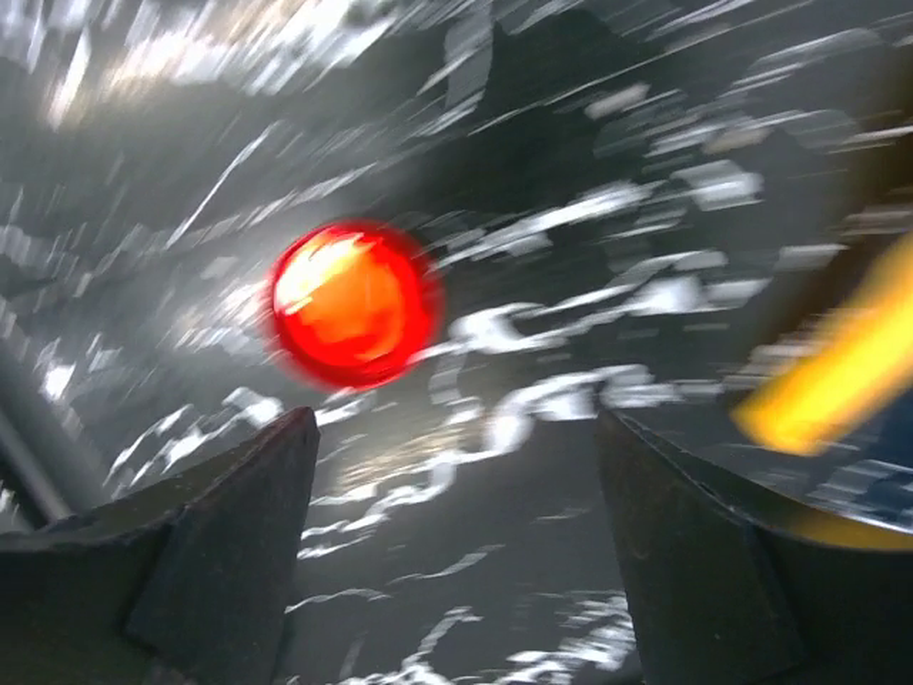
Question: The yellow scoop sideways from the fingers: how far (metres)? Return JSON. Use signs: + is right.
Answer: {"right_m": 0.150}

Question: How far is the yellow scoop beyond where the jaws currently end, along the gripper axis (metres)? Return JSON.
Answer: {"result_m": 0.045}

